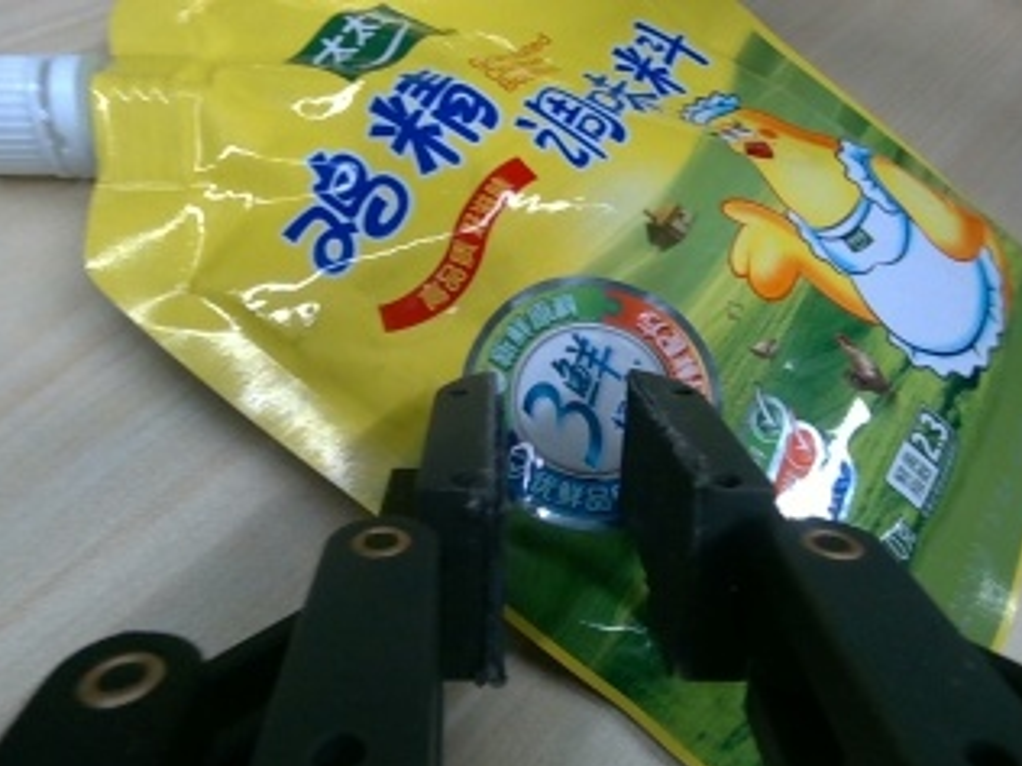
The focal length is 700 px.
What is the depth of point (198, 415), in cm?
11.9
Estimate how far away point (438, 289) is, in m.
0.102
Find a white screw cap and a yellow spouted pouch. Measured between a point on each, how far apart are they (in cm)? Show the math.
White screw cap: at (17, 98), depth ~ 11.7 cm
Yellow spouted pouch: at (554, 195), depth ~ 11.2 cm
Offset in the image plane ~ 9.2 cm
Depth offset = 11.7 - 11.2 = 0.5 cm
Straight-line distance = sqrt(offset in the image plane**2 + depth offset**2) = sqrt(9.2**2 + 0.5**2) = 9.2 cm
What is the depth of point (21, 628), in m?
0.100
